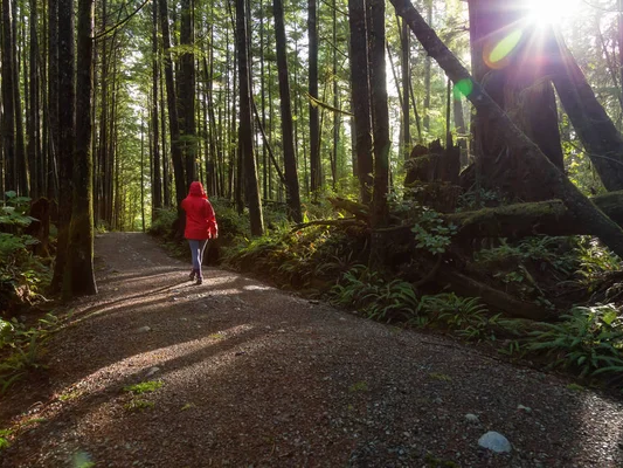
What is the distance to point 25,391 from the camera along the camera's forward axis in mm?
3684

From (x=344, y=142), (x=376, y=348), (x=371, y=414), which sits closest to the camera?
(x=371, y=414)

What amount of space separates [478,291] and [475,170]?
3990 mm

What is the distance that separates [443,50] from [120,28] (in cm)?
1794

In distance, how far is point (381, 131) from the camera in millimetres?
6707

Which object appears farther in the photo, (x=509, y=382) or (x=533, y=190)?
(x=533, y=190)

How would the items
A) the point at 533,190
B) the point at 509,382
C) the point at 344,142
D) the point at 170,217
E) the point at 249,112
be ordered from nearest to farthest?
the point at 509,382 → the point at 533,190 → the point at 249,112 → the point at 170,217 → the point at 344,142

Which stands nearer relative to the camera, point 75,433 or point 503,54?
point 75,433

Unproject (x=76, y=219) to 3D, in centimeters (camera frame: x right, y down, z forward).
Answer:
(-372, -23, 630)

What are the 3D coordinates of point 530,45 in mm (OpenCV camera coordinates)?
(4373, -3775, 7861)

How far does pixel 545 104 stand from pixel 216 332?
792cm

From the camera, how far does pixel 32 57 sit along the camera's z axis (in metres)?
13.9

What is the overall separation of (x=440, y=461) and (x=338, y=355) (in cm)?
164

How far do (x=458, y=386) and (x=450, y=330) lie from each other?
203cm

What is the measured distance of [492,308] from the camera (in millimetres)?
5575

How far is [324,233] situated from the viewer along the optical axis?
8888 millimetres

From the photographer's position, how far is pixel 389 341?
169 inches

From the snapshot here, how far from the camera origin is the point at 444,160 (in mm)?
8486

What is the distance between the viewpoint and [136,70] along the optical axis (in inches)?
811

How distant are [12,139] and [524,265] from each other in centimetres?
1365

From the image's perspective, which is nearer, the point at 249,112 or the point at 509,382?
the point at 509,382

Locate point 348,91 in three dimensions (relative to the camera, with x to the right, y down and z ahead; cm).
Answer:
(199, -754, 2098)

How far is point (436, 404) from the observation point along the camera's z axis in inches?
109
